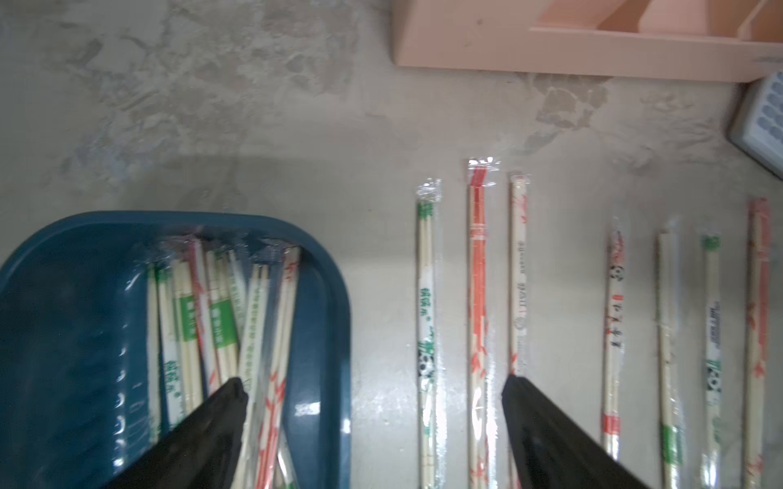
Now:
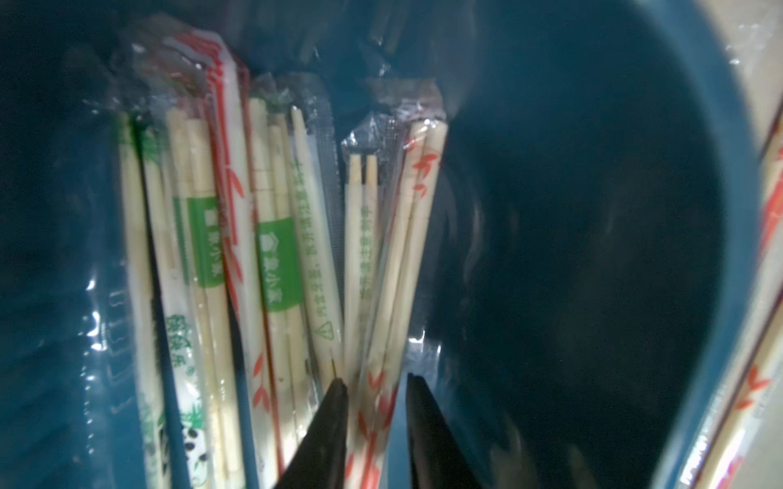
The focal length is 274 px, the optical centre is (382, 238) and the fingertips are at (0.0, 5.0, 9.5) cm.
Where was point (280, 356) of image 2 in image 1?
[224, 372]
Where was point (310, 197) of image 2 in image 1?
[238, 289]
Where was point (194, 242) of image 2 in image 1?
[181, 318]
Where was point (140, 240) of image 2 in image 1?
[154, 322]
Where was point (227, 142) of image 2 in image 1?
[197, 271]
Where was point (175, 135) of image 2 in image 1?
[174, 270]
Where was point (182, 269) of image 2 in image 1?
[175, 333]
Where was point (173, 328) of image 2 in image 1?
[168, 369]
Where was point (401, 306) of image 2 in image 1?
[285, 337]
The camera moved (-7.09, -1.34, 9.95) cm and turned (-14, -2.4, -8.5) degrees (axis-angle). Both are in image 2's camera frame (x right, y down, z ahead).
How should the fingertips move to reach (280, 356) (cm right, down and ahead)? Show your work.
In image 1: (224, 372)
Lens distortion: small, but non-square pixels can throw off triangulation
Depth by eye ≈ 8.9 cm
Right of the camera ≈ -3.3 cm
Down from the camera ≈ 3.6 cm
Offset = (right, down, depth) − fingertips = (-3.3, 3.6, 8.9) − (0.0, 5.0, 9.5) = (-3.3, -1.4, -0.6) cm
Between the fingers? maybe
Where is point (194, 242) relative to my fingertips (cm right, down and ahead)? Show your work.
In image 1: (181, 318)
Lens distortion: small, but non-square pixels can throw off triangulation
Depth by eye ≈ 8.5 cm
Right of the camera = (x − centre x) × depth ÷ focal length = (194 − 382) × 8.5 ÷ 274 = -5.8 cm
Down from the camera = (y − centre y) × depth ÷ focal length = (242 − 238) × 8.5 ÷ 274 = 0.1 cm
Offset = (right, down, depth) − fingertips = (-5.8, 0.1, 8.5) − (0.0, 5.0, 9.5) = (-5.8, -4.9, -1.0) cm
Between the fingers? no
